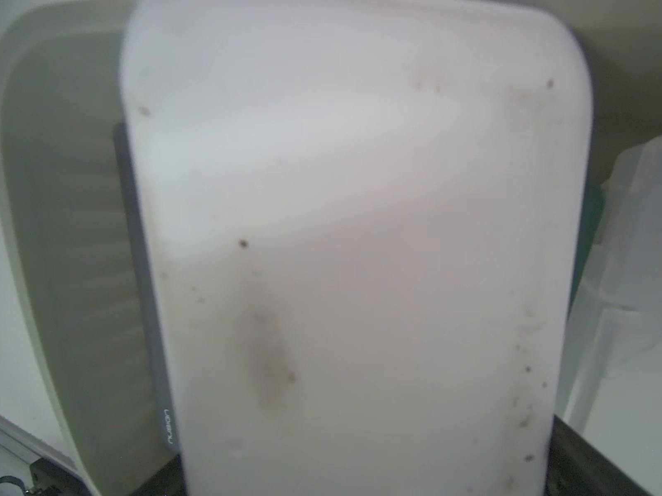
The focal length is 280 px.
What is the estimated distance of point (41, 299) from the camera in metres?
0.134

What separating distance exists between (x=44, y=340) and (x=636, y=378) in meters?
0.265

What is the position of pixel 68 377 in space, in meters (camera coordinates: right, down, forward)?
(-0.127, 0.059, 0.147)

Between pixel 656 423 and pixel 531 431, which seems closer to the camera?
pixel 531 431

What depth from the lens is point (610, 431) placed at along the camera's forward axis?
118mm

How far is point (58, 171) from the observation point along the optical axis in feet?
0.434

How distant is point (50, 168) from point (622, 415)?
274mm

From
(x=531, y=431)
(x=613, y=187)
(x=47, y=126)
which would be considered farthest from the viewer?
(x=47, y=126)

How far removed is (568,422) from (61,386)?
0.246 m

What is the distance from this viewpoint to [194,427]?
58mm

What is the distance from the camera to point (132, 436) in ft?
0.580

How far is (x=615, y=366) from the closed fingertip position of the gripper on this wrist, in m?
0.115

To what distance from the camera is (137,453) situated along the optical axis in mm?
180

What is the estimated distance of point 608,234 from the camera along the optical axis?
0.104 m

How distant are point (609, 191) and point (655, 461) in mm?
122

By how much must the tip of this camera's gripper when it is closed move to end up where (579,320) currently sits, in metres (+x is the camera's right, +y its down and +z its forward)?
(0.097, -0.023, 0.021)

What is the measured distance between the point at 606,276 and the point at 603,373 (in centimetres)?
4.4

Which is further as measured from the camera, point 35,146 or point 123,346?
point 123,346

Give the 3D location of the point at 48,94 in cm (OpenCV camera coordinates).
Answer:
(-10.4, -5.3, 11.5)

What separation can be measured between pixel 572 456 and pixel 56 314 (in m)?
0.201

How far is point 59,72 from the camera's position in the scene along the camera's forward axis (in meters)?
0.109

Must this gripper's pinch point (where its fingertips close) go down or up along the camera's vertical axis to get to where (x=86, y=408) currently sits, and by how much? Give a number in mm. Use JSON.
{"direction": "down", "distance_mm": 25}

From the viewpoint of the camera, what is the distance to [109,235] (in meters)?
0.154

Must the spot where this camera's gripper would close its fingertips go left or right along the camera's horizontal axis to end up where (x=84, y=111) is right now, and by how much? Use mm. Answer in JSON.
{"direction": "left", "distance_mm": 116}

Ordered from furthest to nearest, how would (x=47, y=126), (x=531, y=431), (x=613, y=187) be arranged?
(x=47, y=126) → (x=613, y=187) → (x=531, y=431)

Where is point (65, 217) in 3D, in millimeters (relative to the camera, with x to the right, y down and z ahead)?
(-119, -13, 137)

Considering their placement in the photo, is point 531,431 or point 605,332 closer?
point 531,431
